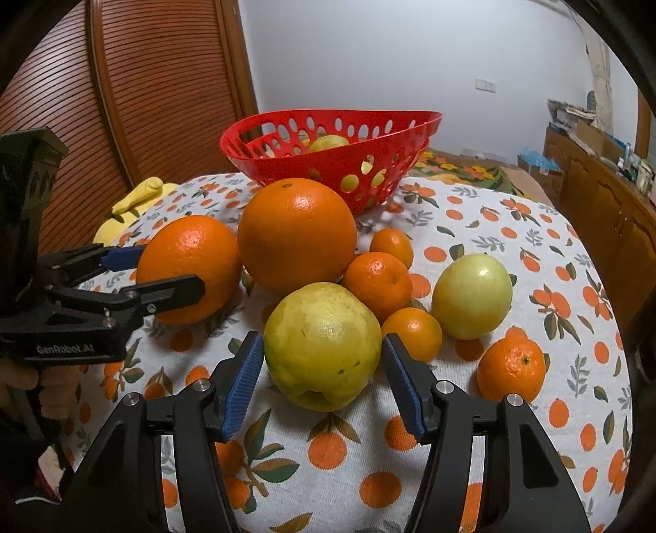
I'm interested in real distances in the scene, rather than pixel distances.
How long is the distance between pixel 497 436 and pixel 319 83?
7.611ft

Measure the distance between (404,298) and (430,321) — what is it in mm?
24

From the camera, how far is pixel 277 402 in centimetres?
13.4

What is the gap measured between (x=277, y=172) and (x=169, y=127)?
3.146 feet

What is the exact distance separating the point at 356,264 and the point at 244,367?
9.1 cm

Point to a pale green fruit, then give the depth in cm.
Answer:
(471, 295), 12.1 cm

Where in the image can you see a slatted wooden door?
(156, 82)

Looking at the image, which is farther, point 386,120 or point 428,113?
point 386,120

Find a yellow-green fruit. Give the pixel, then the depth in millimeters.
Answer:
[322, 344], 97 millimeters

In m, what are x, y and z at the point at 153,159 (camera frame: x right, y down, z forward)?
(-0.643, -0.431, 0.742)

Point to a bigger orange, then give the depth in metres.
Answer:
[295,233], 0.131 metres

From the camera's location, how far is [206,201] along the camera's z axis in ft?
1.165

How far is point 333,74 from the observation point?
1604 millimetres

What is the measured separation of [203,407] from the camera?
67 mm

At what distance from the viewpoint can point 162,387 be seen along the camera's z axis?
0.468 feet

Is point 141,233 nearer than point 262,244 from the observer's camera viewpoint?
No

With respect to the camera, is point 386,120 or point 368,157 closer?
point 368,157

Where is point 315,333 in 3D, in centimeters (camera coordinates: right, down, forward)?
(-0.2, 2.5, 9.9)

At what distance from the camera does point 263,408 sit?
132 millimetres

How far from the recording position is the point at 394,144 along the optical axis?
169 millimetres

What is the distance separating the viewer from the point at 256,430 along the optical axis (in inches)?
4.78
